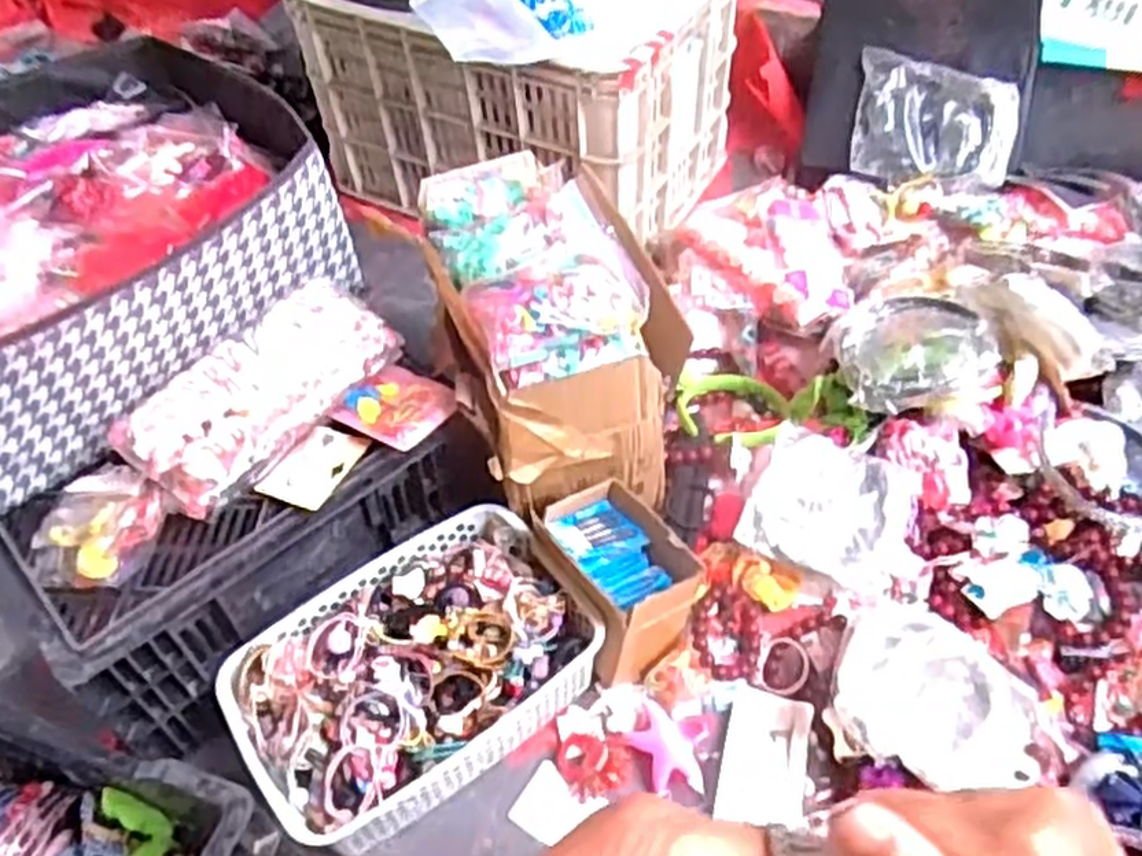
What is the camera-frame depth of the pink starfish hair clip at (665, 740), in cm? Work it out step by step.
Edges: (646, 697), (699, 794)
Physical span across the view ≈ 9.4 cm
Apparent span = sqrt((699 - 646)^2 + (794 - 697)^2) = 111 px
Focal length ≈ 950 px
Distance = focal length * physical span / apparent span = 950 * 9.4 / 111 = 80.5 cm
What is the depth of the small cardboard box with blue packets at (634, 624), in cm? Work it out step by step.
Edges: (568, 495), (645, 675)
Physical span across the view ≈ 17.5 cm
Apparent span = sqrt((645 - 568)^2 + (675 - 495)^2) = 196 px
Distance = focal length * physical span / apparent span = 950 * 17.5 / 196 = 84.8 cm
